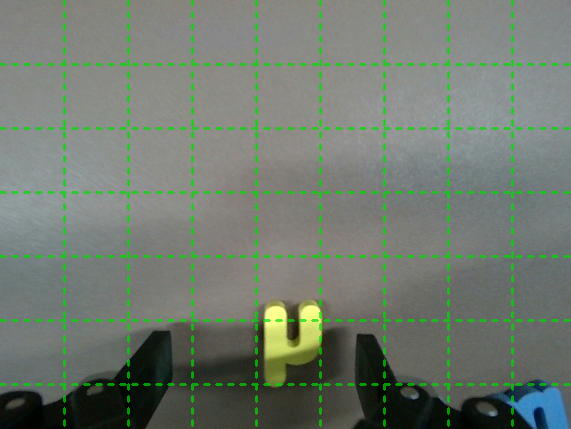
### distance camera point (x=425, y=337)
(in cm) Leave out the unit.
16.4

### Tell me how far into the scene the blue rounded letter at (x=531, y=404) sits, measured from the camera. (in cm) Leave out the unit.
16.1

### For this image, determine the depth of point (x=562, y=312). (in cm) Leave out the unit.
16.8

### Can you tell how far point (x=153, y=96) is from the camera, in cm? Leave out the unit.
15.1

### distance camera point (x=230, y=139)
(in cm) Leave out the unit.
15.4

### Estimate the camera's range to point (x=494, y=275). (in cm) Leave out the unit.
16.5

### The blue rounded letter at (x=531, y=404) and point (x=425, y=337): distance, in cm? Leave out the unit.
5.4

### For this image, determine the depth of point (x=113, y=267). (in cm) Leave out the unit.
15.3

